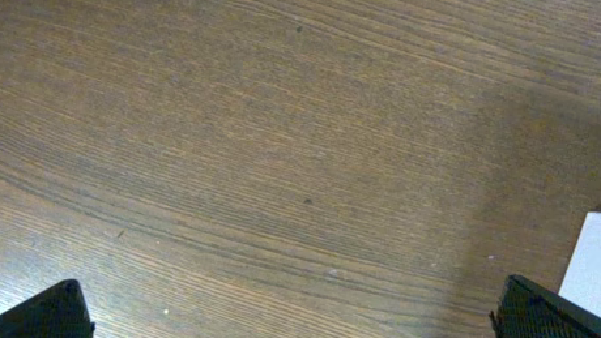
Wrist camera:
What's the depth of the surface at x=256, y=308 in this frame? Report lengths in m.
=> 0.28 metres.
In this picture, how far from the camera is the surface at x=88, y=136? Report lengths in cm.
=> 29 centimetres.
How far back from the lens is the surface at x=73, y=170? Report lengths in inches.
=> 11 inches.
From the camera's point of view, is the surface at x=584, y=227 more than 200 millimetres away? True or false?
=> True.
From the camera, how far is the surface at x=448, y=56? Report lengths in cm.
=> 27 centimetres.
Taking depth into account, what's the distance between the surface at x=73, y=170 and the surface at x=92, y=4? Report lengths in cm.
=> 12 centimetres.
